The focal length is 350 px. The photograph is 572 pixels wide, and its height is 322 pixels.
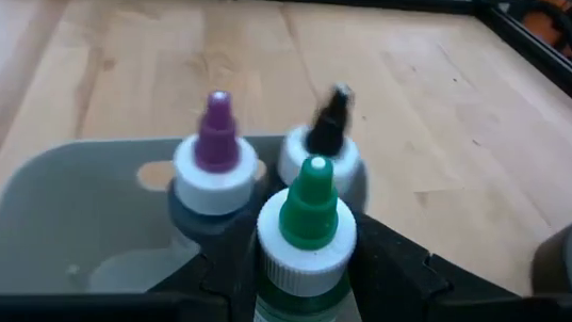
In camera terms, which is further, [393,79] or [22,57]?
[393,79]

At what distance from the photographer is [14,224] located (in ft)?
0.366

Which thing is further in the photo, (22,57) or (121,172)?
(22,57)

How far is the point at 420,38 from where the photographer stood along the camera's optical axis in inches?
17.18

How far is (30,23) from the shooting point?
0.319 metres

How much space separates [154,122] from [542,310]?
0.851 feet

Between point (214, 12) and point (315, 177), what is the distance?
1.238ft

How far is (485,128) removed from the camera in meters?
0.328

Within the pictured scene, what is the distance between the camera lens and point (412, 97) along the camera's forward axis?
343 mm

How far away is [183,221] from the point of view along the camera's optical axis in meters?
0.117

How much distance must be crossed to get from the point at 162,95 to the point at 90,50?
9.3 cm

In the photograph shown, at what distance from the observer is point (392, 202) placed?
24.7 centimetres

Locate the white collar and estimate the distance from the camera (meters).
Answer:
(306, 275), 0.084 meters

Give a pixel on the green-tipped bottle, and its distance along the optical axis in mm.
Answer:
(307,227), 81 mm

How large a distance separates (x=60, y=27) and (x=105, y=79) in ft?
0.327

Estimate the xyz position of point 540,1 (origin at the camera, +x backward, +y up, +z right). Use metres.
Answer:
(-2.255, 1.003, 1.602)

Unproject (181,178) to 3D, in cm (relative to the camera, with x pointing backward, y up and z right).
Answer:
(-11.0, -0.6, -3.4)

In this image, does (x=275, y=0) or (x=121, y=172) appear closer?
(x=121, y=172)

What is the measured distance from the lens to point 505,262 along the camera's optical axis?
22.8cm
